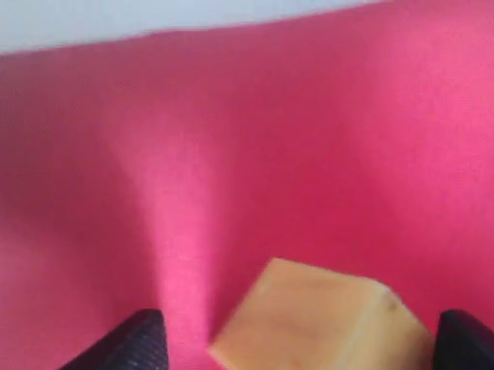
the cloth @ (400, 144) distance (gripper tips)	6.9 centimetres
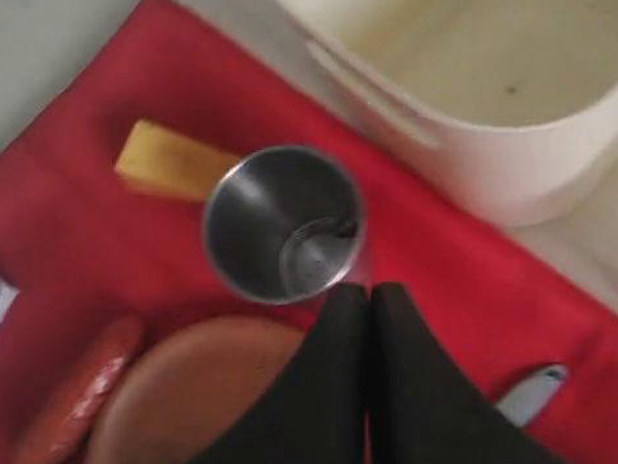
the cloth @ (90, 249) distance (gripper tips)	32.4 centimetres
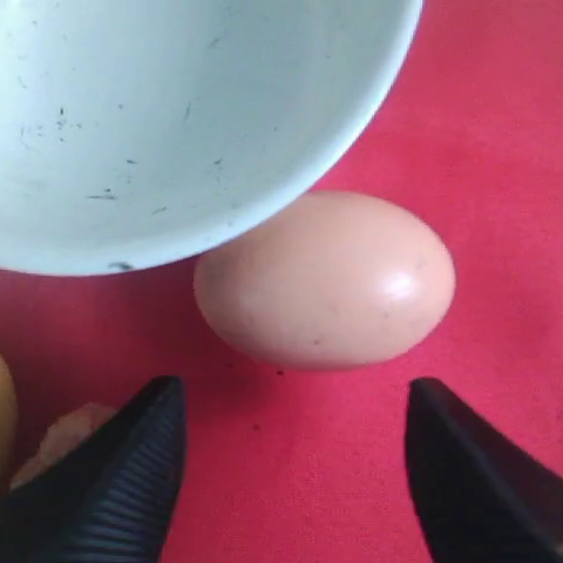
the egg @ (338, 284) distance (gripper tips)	3.0 centimetres
